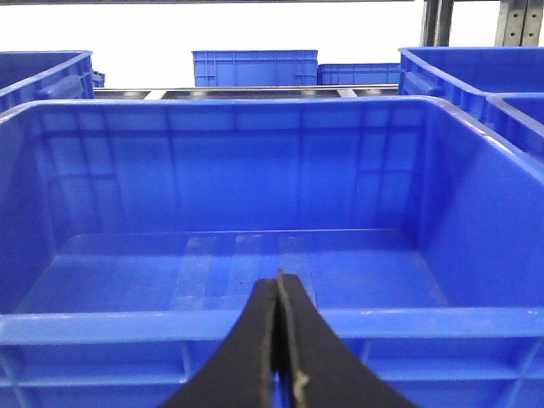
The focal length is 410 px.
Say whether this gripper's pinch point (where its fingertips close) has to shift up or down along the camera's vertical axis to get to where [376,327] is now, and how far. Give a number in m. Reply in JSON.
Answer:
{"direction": "down", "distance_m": 0.023}

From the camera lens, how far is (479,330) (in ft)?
0.56

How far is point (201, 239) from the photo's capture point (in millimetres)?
472

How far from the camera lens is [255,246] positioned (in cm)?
45.9

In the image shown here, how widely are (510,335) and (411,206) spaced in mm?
297

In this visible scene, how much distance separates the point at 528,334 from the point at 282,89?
0.90 m

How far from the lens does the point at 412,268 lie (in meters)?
0.42

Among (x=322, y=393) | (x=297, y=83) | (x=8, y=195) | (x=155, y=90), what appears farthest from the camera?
(x=297, y=83)

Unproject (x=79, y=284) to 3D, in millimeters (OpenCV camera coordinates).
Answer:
(-190, 86, 408)

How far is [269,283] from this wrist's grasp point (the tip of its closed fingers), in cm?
1.3

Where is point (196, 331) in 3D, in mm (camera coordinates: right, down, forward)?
(-33, 57, 173)

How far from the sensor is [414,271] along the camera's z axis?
0.42 metres

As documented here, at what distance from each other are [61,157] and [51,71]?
7.31 inches

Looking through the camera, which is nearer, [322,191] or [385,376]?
[385,376]

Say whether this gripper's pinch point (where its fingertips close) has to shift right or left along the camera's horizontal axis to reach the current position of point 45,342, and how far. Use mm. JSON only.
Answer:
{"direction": "left", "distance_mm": 95}

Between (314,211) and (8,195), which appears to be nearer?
(8,195)

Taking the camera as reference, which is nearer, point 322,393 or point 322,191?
point 322,393

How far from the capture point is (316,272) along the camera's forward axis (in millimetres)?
421

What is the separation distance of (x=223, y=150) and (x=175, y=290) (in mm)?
149

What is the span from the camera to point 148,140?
0.43m

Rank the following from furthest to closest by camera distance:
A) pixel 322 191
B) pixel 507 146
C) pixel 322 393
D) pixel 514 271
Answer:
pixel 322 191, pixel 507 146, pixel 514 271, pixel 322 393

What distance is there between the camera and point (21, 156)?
393 mm

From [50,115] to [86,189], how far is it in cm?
8.4

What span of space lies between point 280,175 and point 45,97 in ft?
1.06

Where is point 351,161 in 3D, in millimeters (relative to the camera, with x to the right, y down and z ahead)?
(81, -37, 443)

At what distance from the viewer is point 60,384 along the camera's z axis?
0.622ft

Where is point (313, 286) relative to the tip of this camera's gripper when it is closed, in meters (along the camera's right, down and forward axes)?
(0.036, 0.056, 0.286)
